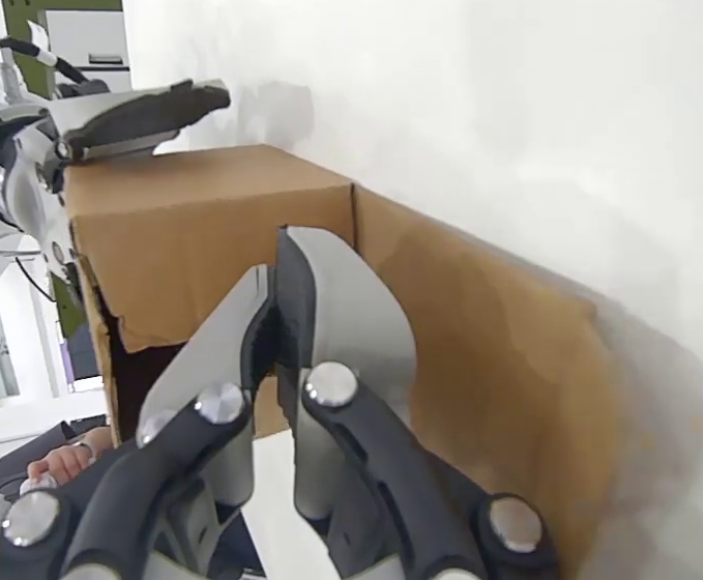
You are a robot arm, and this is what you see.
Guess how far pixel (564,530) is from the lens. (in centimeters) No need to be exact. The depth is 9 cm.
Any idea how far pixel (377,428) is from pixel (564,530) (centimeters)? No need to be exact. Around 4 cm, point to point.
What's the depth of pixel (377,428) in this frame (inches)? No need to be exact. Its depth is about 3 in.
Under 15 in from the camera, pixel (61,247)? yes
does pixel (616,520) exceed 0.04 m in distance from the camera yes
